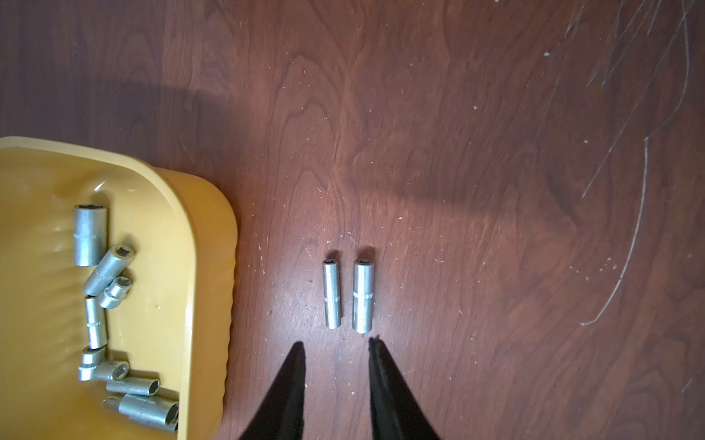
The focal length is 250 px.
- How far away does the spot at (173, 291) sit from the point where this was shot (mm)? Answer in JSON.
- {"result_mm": 208}
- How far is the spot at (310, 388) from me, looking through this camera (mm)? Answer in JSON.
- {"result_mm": 202}
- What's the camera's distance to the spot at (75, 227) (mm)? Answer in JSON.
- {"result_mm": 198}
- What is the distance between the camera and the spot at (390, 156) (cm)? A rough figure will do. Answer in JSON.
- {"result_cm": 17}
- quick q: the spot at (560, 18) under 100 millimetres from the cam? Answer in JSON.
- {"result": false}
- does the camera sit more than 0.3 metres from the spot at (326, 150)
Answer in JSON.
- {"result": false}
